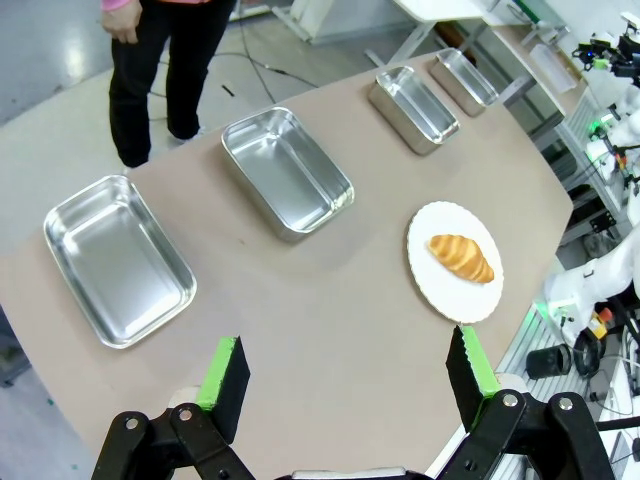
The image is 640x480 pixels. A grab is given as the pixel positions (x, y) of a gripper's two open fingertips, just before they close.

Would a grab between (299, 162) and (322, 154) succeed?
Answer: Yes

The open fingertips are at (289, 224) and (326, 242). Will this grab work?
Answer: No

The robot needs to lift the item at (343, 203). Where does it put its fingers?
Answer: [[316, 211], [335, 231]]

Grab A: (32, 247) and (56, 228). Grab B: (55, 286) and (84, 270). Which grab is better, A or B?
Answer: B

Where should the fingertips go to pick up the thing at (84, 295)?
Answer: [[149, 242], [168, 231]]

